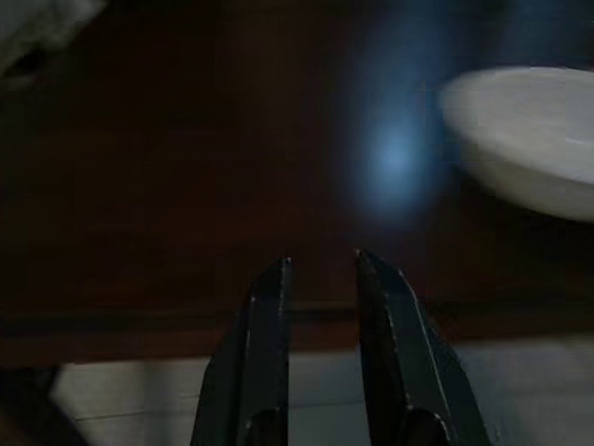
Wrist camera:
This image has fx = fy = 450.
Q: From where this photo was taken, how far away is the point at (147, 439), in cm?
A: roughly 85.0 cm
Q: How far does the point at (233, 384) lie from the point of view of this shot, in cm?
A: roughly 7.1 cm
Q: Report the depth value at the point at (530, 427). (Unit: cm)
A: roughly 87.3 cm
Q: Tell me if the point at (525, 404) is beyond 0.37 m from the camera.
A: yes
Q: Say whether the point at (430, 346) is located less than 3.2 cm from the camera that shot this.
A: no
